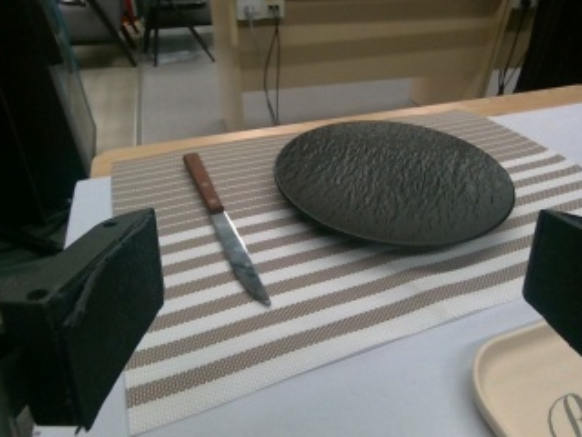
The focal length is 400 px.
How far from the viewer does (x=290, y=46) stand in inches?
60.38

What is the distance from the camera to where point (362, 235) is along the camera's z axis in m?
0.279

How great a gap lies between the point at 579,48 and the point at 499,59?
0.657 metres

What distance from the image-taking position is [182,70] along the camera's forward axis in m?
2.819

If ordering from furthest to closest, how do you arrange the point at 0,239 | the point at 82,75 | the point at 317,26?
the point at 82,75
the point at 317,26
the point at 0,239

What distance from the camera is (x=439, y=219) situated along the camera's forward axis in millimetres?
311

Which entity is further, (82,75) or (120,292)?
(82,75)

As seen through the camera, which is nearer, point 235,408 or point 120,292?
point 120,292

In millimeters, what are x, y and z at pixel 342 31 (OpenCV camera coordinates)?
(208, -742, 1562)

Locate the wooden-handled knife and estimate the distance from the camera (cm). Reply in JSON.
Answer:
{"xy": [228, 226], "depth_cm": 31.7}

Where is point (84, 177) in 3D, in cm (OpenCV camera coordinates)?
(-72.2, -14.3, 139.8)

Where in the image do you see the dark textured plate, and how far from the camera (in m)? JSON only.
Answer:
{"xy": [393, 179], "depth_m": 0.367}

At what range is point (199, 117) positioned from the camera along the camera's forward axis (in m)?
2.180

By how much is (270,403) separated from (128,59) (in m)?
3.196

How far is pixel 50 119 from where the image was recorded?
4.060 feet

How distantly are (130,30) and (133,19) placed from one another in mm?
87

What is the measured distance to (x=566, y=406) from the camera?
0.199 m

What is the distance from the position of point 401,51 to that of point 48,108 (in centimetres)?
135.1

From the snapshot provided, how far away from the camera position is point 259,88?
1581mm
